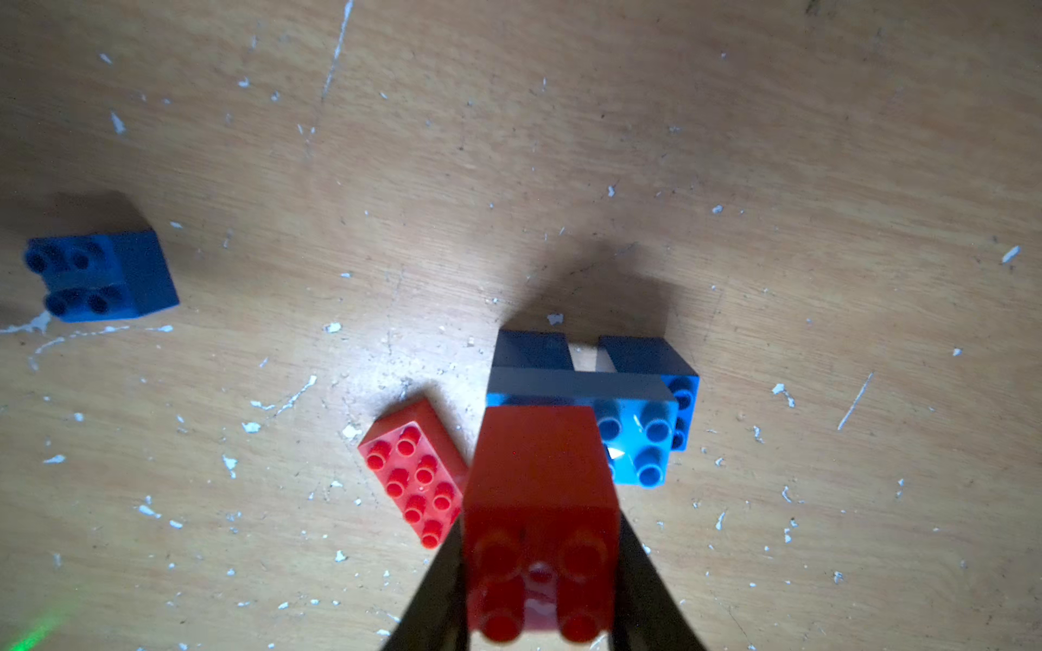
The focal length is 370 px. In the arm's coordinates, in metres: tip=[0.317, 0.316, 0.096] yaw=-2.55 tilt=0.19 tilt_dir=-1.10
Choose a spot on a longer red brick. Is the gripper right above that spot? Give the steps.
Longer red brick: at (414, 485)
Spot straight below the gripper: (529, 531)
Error right in the picture ≈ -0.053 m
Error up in the picture ≈ -0.041 m (measured in the arm's xy plane; from this camera angle, the point appears above the landing spot)
Picture right, in the arm's axes = (cos(yaw), sin(yaw)) = (cos(-2.55), sin(-2.55)) = (-0.830, -0.558)
Picture up, in the arm's axes = (-sin(yaw), cos(yaw)) = (0.558, -0.830)
Move = error right × picture right + error up × picture up = -0.053 × (-0.830, -0.558) + (-0.041) × (0.558, -0.830) = (0.021, 0.064) m
Goal = tip + move = (0.317, 0.316) + (0.021, 0.064) = (0.338, 0.380) m
Length of the move = √(0.021² + 0.064²) = 0.067 m
Lined up (within 0.02 m)? 0.067 ≥ 0.02, so no
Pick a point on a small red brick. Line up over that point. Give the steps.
Small red brick: at (542, 507)
Spot straight below the gripper: (529, 531)
Error right in the picture ≈ 0.002 m
Error up in the picture ≈ 0.026 m
Picture right, in the arm's axes = (cos(yaw), sin(yaw)) = (cos(-2.55), sin(-2.55)) = (-0.830, -0.558)
Picture up, in the arm's axes = (-sin(yaw), cos(yaw)) = (0.558, -0.830)
Move = error right × picture right + error up × picture up = 0.002 × (-0.830, -0.558) + 0.026 × (0.558, -0.830) = (0.013, -0.023) m
Goal = tip + move = (0.317, 0.316) + (0.013, -0.023) = (0.330, 0.293) m
Length of the move = √(0.013² + (-0.023)²) = 0.026 m
Lined up before the move (within 0.02 m)? 0.026 ≥ 0.02, so no
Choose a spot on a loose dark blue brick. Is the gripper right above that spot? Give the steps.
Loose dark blue brick: at (102, 277)
Spot straight below the gripper: (529, 531)
Error right in the picture ≈ -0.165 m
Error up in the picture ≈ 0.051 m
Picture right, in the arm's axes = (cos(yaw), sin(yaw)) = (cos(-2.55), sin(-2.55)) = (-0.830, -0.558)
Picture up, in the arm's axes = (-sin(yaw), cos(yaw)) = (0.558, -0.830)
Move = error right × picture right + error up × picture up = -0.165 × (-0.830, -0.558) + 0.051 × (0.558, -0.830) = (0.165, 0.050) m
Goal = tip + move = (0.317, 0.316) + (0.165, 0.050) = (0.482, 0.366) m
Length of the move = √(0.165² + 0.050²) = 0.172 m
Lined up (within 0.02 m)? 0.172 ≥ 0.02, so no
